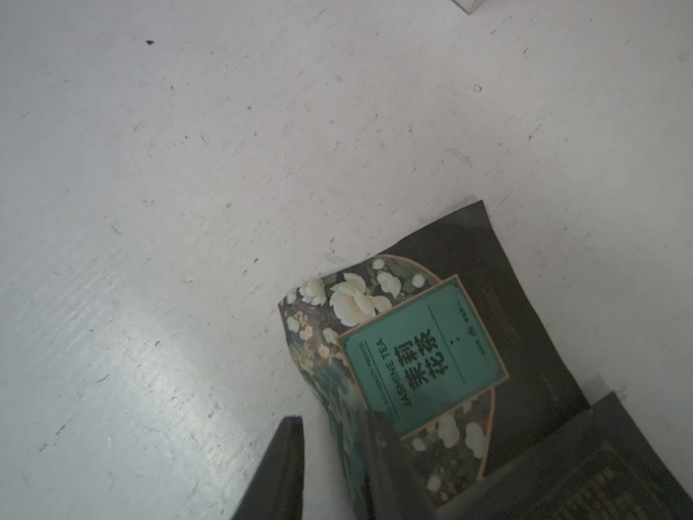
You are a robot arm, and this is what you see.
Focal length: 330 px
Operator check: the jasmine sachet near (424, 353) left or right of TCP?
right
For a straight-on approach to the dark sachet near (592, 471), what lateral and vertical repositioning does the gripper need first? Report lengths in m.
right by 0.092 metres, down by 0.025 metres
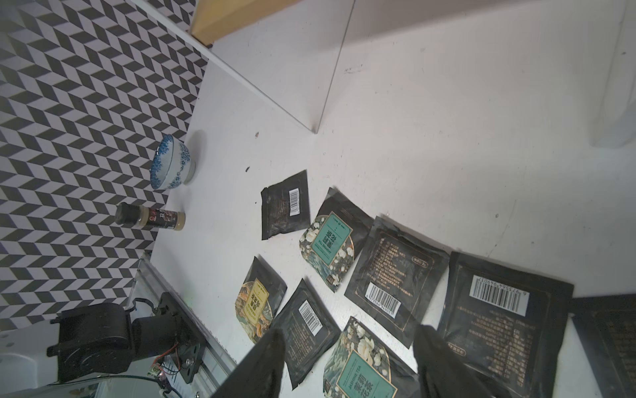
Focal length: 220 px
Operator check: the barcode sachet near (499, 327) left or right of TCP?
right
